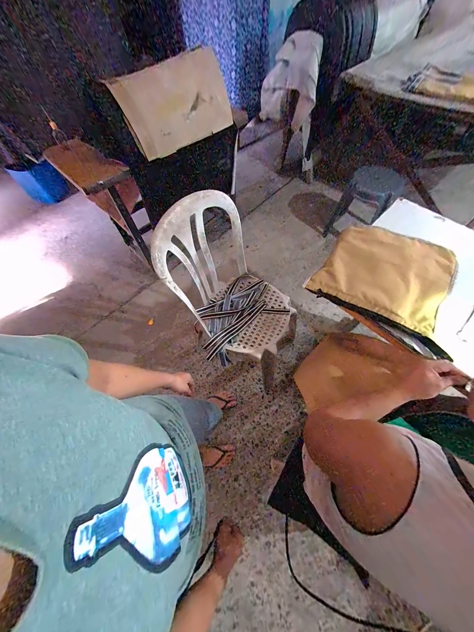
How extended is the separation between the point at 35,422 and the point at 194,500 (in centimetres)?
27.9

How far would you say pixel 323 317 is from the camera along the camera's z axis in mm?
1449

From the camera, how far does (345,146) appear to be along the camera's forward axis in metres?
1.768

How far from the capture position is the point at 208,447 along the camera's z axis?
1.109 m

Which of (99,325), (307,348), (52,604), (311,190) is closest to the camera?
(52,604)

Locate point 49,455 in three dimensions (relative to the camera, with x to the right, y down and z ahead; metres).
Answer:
(-0.148, 0.110, 0.173)

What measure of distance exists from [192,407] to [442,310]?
44.94 inches

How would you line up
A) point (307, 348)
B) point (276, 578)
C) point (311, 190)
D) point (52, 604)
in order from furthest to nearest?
point (311, 190)
point (307, 348)
point (276, 578)
point (52, 604)

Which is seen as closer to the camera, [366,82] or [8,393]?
[8,393]

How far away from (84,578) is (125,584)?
36 mm

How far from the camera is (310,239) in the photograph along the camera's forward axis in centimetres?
177.9

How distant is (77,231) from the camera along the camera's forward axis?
229.9cm

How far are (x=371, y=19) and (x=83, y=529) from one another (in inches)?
96.46

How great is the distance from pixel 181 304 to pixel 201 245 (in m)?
0.773

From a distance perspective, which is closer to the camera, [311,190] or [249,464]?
[249,464]

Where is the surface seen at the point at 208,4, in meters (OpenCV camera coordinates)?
(-0.164, -1.814, 1.277)

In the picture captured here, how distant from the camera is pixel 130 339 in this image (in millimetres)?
1457

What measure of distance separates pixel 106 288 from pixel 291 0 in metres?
2.544

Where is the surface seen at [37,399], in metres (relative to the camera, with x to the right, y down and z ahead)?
(-0.171, 0.071, 0.188)

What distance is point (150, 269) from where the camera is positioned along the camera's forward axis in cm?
175.1

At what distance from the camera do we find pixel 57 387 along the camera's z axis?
21.0 cm

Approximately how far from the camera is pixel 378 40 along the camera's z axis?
138.9cm

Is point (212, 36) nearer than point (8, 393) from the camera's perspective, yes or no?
No
